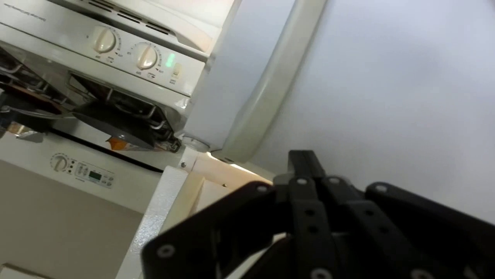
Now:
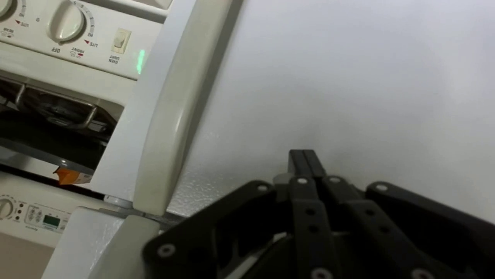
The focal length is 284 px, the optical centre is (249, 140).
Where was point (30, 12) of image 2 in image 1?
[123, 48]
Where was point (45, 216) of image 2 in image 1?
[90, 172]
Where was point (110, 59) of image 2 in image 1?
[170, 81]
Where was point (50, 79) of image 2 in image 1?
[134, 90]
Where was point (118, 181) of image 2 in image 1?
[183, 154]
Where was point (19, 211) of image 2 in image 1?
[71, 166]
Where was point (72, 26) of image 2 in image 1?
[150, 59]
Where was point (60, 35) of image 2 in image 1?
[143, 65]
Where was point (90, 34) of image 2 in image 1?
[159, 64]
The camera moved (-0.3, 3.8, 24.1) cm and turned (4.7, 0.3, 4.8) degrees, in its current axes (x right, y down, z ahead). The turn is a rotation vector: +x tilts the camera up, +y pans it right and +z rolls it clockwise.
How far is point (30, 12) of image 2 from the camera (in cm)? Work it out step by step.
Same point in image 1: (123, 48)
Lens distortion: small
Corrected for the turn = (123, 48) rotated by (-4.7, -0.3, -4.8) degrees = (118, 84)
Disparity in x = 118 - 30 = 88 px
Pixels from centre = 118 - 249 = -131 px
Depth = (focal length × move right - pixels from centre × move ahead) / disparity = (284 × (-0.3) - (-131) × 24.1) / 88 = (-85.2 - (-3157.1)) / 88 = 3071.9 / 88 = 34.9 cm
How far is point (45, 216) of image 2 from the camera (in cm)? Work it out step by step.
Same point in image 1: (90, 172)
Lens distortion: small
Corrected for the turn = (90, 172) rotated by (-4.7, -0.3, -4.8) degrees = (90, 210)
Disparity in x = 90 - 45 = 45 px
Pixels from centre = 90 - 249 = -159 px
Depth = (focal length × move right - pixels from centre × move ahead) / disparity = (284 × (-0.3) - (-159) × 24.1) / 45 = (-85.2 - (-3831.9)) / 45 = 3746.7 / 45 = 83.3 cm
